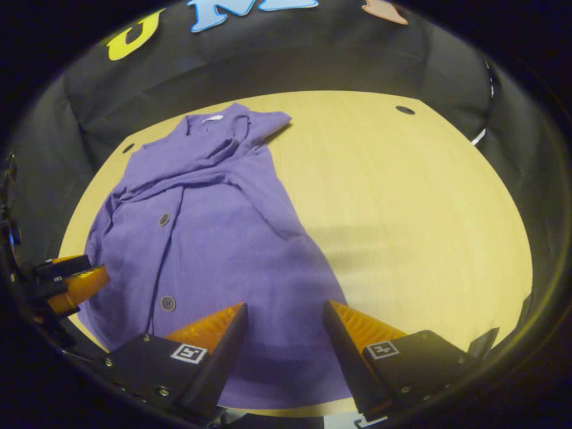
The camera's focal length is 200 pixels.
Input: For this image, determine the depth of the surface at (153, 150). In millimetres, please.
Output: ~360 mm
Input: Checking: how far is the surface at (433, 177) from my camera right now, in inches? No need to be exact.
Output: ~9 in
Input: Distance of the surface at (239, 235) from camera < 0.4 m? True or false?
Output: true
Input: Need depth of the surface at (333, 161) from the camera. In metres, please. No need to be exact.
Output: ~0.26 m
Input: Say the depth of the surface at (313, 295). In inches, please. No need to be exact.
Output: ~6 in
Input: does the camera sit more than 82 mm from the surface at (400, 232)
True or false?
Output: true
